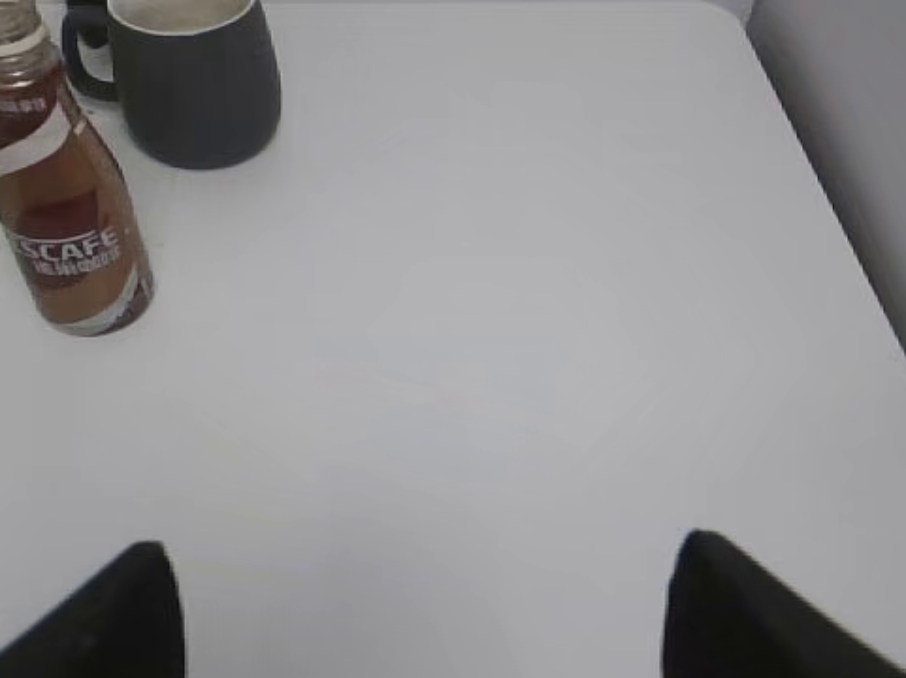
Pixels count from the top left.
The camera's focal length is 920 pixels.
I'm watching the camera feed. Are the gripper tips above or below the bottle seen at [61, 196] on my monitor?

Below.

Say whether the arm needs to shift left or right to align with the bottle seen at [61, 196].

left

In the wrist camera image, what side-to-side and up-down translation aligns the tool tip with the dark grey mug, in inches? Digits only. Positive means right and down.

[-4.5, -1.3]

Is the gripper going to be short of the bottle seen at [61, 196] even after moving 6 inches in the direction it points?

Yes.

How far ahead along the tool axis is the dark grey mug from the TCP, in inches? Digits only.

16.2

